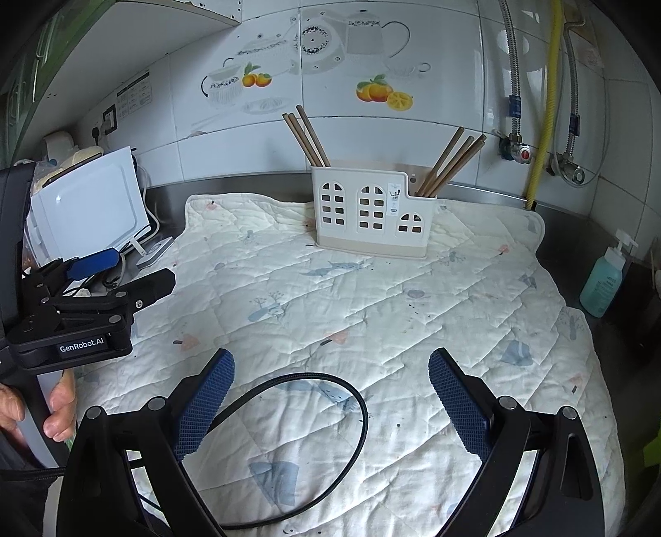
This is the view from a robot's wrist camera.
[request] Distance from camera to point (381, 81) minus distance to point (208, 405): what is it? (Unit: centimeters) Format: JSON
[reply] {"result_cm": 25.3}
[request] Point (431, 91) and point (134, 305): which one is nearer to the camera? Format: JSON
[reply] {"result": "point (134, 305)"}
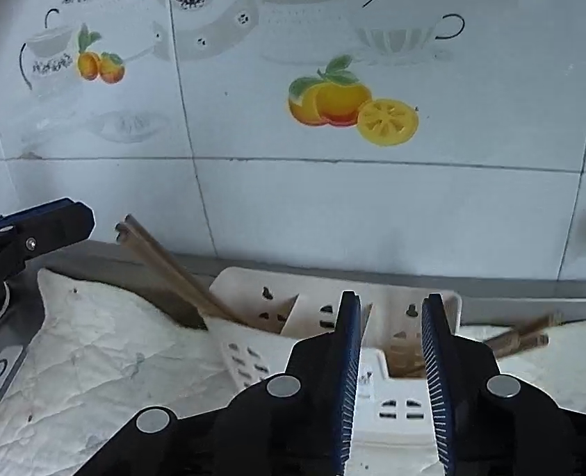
[request] The white holder located at (388, 404) and the tabletop quilt located at (110, 373): which one is nearer to the camera? Format: JSON
[reply] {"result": "white holder"}
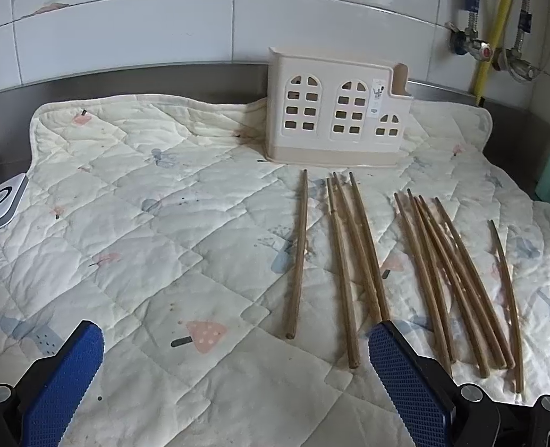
[request] Point (347, 249) and the cream house-shaped utensil holder located at (336, 116): which one is nearer to the camera? Format: JSON
[reply] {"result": "point (347, 249)"}
